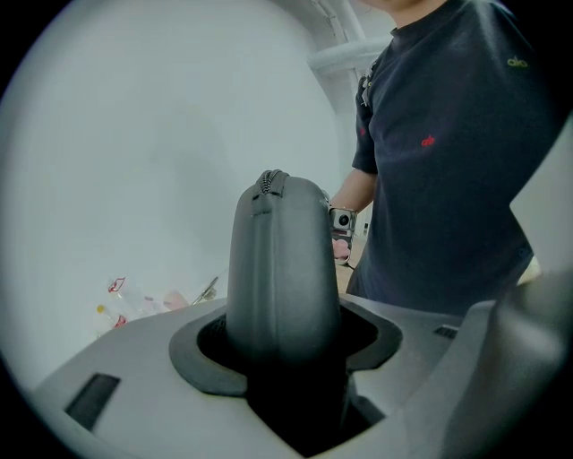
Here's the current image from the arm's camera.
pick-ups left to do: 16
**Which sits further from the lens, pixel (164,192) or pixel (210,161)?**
pixel (210,161)

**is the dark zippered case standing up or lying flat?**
standing upright

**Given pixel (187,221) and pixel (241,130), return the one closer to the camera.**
pixel (187,221)

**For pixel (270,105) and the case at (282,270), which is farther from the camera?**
pixel (270,105)

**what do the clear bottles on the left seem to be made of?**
clear plastic

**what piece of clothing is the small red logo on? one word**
shirt

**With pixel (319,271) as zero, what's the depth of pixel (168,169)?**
about 0.287 m

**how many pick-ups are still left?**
there are 16 pick-ups left.

